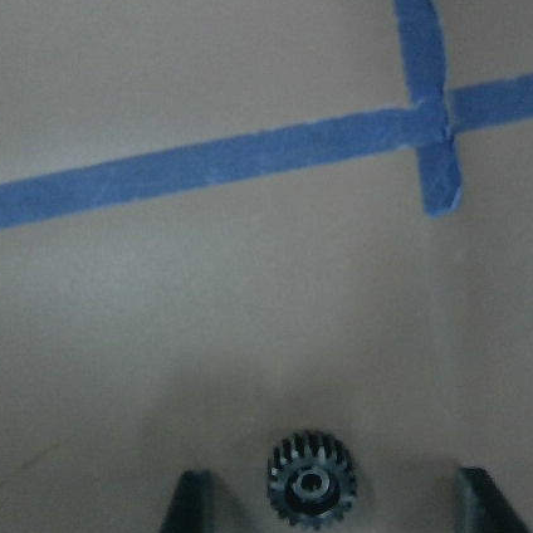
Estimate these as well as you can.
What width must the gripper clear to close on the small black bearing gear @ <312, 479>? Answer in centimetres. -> 2.2 cm
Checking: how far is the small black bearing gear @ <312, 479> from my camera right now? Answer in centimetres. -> 14.6 cm
